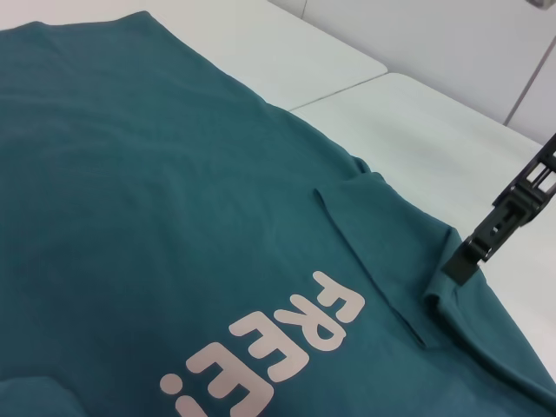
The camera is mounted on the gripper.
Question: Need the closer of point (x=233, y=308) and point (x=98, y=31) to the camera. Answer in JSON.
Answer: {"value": "point (x=233, y=308)"}

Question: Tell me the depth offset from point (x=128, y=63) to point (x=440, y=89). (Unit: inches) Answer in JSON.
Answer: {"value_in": 8}

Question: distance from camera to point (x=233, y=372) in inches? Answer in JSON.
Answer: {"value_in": 13}

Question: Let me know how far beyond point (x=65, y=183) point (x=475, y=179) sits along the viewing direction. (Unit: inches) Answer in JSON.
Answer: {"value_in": 8}

